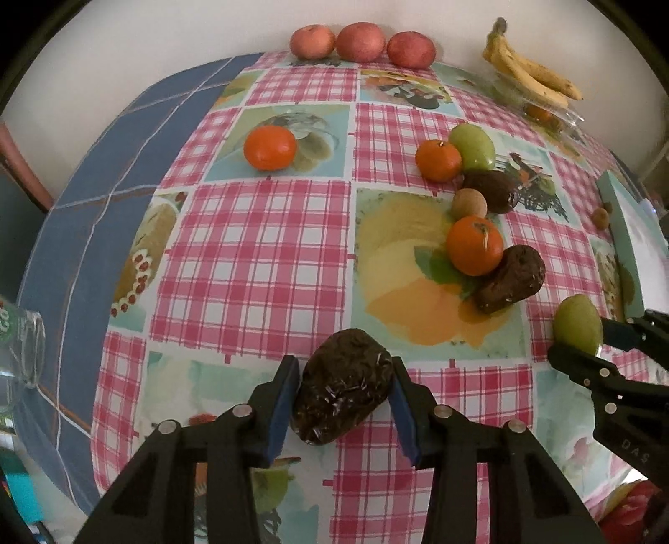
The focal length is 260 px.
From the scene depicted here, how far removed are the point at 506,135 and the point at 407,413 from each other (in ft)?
1.003

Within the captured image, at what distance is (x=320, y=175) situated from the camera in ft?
0.561

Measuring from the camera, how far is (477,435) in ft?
0.214

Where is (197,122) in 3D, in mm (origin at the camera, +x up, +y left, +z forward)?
(191, 158, 206)

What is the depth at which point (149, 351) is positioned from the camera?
12.4 cm

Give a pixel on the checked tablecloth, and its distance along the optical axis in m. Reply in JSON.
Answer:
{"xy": [259, 260], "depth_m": 0.146}

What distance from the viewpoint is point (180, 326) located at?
13.1cm

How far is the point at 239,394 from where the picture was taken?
119 mm

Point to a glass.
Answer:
[21, 343]

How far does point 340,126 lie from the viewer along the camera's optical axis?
194mm

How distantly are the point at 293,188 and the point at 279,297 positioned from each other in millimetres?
80

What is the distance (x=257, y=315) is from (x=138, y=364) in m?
0.089

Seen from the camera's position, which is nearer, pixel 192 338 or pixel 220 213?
pixel 192 338

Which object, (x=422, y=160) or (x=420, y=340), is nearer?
(x=420, y=340)

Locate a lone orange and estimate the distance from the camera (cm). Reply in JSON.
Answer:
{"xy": [270, 147], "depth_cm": 15.1}

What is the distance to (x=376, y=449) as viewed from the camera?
4.32 inches

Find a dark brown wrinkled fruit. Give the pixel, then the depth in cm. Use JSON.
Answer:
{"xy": [343, 385], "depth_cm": 9.4}

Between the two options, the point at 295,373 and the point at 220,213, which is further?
the point at 220,213

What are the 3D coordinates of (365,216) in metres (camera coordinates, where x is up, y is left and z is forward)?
(0.049, -0.017, 0.158)

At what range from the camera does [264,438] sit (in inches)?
2.60

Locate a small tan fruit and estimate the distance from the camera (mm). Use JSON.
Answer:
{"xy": [469, 204], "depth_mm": 143}

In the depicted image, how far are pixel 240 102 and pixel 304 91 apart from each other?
2.88 inches
